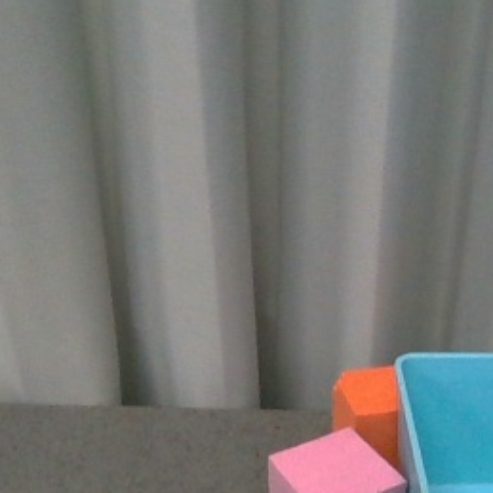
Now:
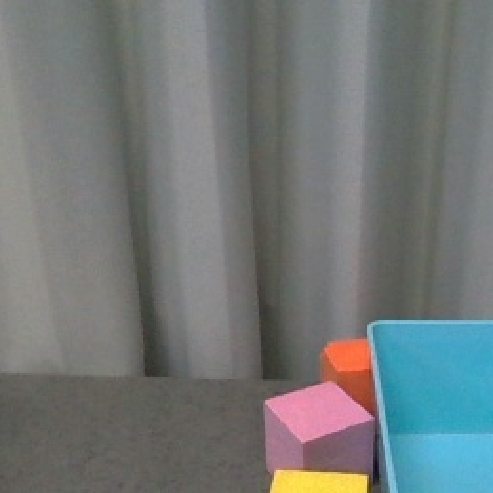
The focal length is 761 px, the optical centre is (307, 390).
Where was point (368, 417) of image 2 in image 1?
[397, 480]
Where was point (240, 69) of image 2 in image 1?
[236, 38]
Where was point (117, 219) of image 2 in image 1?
[85, 222]
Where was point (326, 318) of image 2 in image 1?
[335, 336]
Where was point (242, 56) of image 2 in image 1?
[238, 21]
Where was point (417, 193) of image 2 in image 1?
[446, 189]
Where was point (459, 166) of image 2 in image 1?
out of view
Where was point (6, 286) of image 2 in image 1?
out of view
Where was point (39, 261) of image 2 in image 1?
out of view
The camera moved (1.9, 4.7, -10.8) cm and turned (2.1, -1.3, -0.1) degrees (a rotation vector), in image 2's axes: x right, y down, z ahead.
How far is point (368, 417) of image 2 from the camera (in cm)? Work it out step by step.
Same point in image 1: (397, 480)
Lens distortion: small
Corrected for the turn = (397, 480) rotated by (-2.1, 1.3, 0.1) degrees = (415, 509)
Parallax in y = 509 - 417 = 92 px
Pixels from centre = 509 - 390 = 119 px
Depth = (focal length * move down - pixels from centre * move ahead) / parallax = (761 * 4.7 - 119 * (-10.8)) / 92 = (3576.7 - (-1285.2)) / 92 = 4861.9 / 92 = 52.8 cm
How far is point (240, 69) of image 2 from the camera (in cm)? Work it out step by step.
Same point in image 1: (236, 38)
Lens distortion: small
Corrected for the turn = (236, 38) rotated by (-2.1, 1.3, 0.1) degrees = (255, 72)
Parallax in x = 255 - 240 = 15 px
Pixels from centre = 255 - 307 = -52 px
Depth = (focal length * move right - pixels from centre * move ahead) / parallax = (761 * 1.9 - (-52) * (-10.8)) / 15 = (1445.9 - 561.6) / 15 = 884.3 / 15 = 59.0 cm
